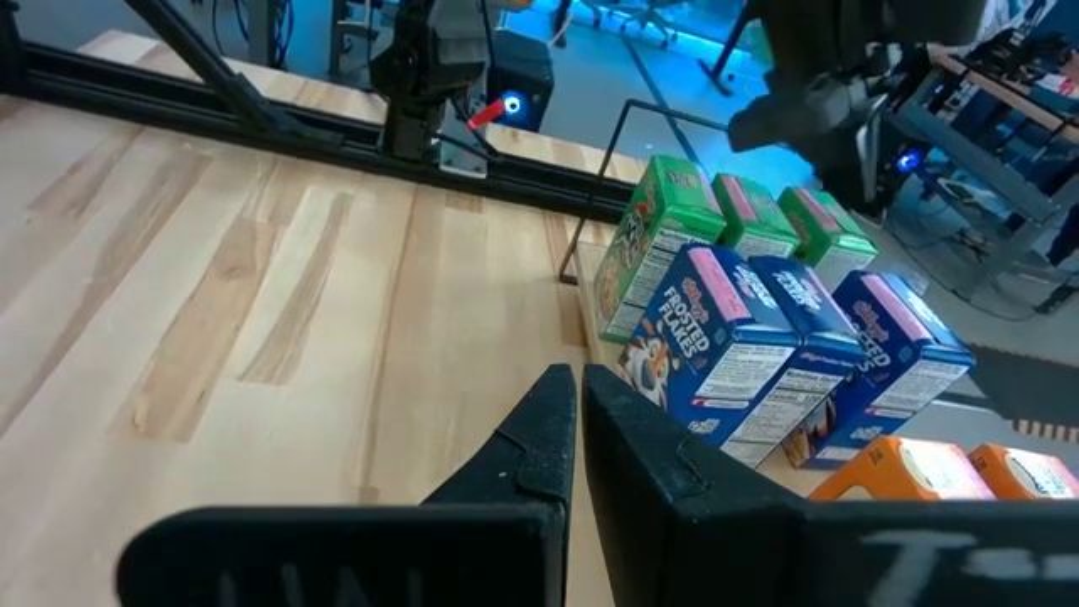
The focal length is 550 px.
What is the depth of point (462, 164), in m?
0.587
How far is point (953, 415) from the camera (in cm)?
198.6
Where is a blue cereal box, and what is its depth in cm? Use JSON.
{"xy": [713, 343], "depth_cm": 27.1}
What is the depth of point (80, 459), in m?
0.290
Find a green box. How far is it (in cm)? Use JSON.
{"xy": [759, 235], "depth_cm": 34.9}
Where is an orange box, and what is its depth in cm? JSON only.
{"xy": [1024, 474], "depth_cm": 23.8}
